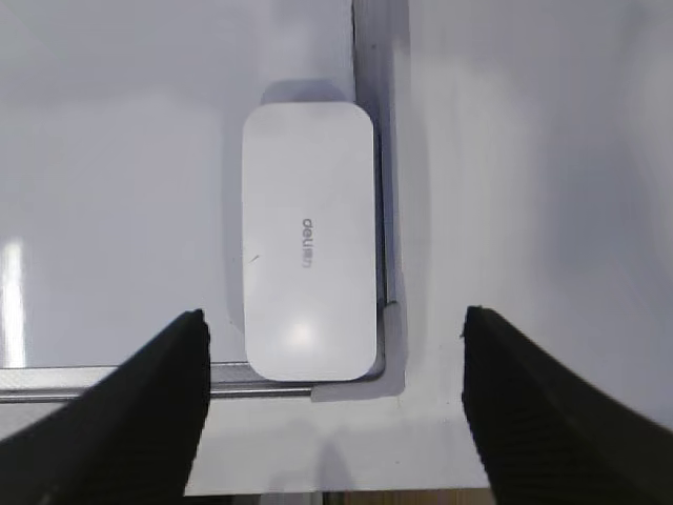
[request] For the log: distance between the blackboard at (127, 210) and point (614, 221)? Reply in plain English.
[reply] A string stretched from the blackboard at (127, 210) to point (614, 221) would measure 25 cm.
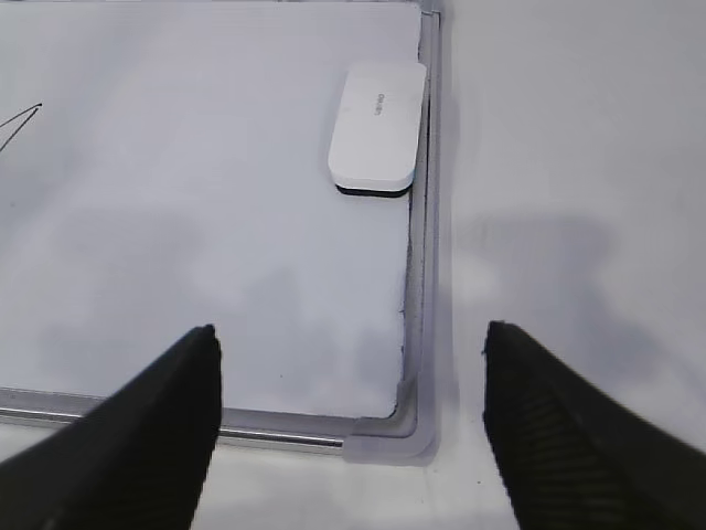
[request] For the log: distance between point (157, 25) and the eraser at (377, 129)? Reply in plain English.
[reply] A string stretched from point (157, 25) to the eraser at (377, 129) would measure 29 cm.
